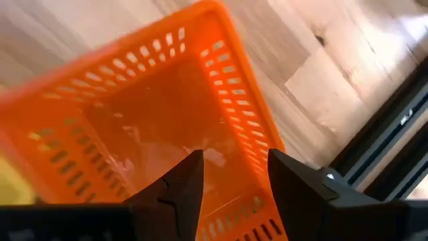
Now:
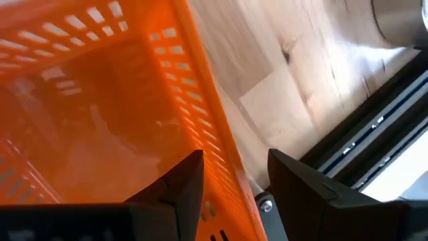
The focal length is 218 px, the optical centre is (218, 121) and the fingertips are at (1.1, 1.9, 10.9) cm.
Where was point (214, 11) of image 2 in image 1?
[250, 13]
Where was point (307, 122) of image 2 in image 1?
[355, 98]
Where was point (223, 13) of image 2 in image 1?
[258, 14]
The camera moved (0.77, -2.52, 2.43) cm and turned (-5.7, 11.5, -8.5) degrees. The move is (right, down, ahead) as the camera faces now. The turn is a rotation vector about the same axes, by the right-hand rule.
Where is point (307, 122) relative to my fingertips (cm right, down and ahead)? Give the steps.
Same point in image 1: (355, 98)
Lens distortion: small
Corrected for the turn = (355, 98) rotated by (5.7, -11.5, 8.5) degrees = (304, 95)
Shift in y = 95 - 122 = -27 px
Pixels from centre = 95 - 121 = -26 px
Depth = (focal length * move down - pixels from centre * move ahead) / shift = (218 * (-2.52) - (-26) * 2.43) / (-27) = (-549.36 - (-63.18)) / (-27) = -486.18 / (-27) = 18.0 cm
Right of the camera ~ 7.5 cm
Down from the camera ~ 0.1 cm
From the fingertips = (right, down, depth) - fingertips = (7.5, 0.1, 18.0) - (1.1, 1.9, 10.9) = (6.4, -1.8, 7.1) cm
If I closed now, would that point be between the fingertips? no
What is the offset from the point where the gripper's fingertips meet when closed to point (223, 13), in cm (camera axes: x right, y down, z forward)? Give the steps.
Same point in image 1: (258, 14)
Lens distortion: small
Corrected for the turn = (258, 14) rotated by (5.7, -11.5, 8.5) degrees = (232, -7)
Shift in y = -7 - 13 = -20 px
Pixels from centre = -7 - 121 = -128 px
Depth = (focal length * move down - pixels from centre * move ahead) / shift = (218 * (-2.52) - (-128) * 2.43) / (-20) = (-549.36 - (-311.04)) / (-20) = -238.32 / (-20) = 11.9 cm
Right of the camera = (x - centre x) * depth / focal length = (223 - 218) * 11.9 / 218 = 0.3 cm
Down from the camera = (y - centre y) * depth / focal length = (13 - 121) * 11.9 / 218 = -5.9 cm
From the fingertips = (right, down, depth) - fingertips = (0.3, -5.9, 11.9) - (1.1, 1.9, 10.9) = (-0.8, -7.8, 1.0) cm
If I closed now, would that point be between the fingertips? no
